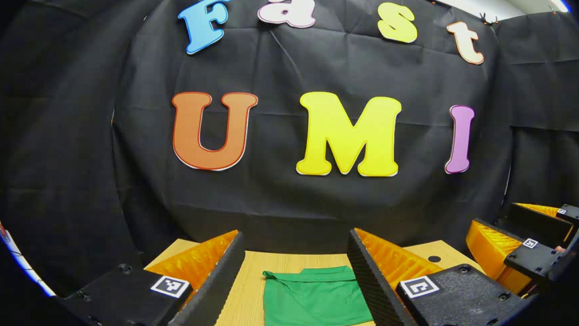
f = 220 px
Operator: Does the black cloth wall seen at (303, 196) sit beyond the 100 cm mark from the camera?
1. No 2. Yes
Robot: 1. No
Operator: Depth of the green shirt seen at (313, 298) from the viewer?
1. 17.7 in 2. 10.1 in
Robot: 1. 17.7 in
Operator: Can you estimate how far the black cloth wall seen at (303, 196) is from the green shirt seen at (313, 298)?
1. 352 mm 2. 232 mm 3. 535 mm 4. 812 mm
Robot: 1. 352 mm
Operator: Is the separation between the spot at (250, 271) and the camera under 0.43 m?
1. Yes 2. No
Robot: 2. No
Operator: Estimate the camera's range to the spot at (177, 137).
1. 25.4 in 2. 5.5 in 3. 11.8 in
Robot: 1. 25.4 in
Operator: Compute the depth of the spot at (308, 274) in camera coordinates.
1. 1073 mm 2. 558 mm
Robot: 2. 558 mm
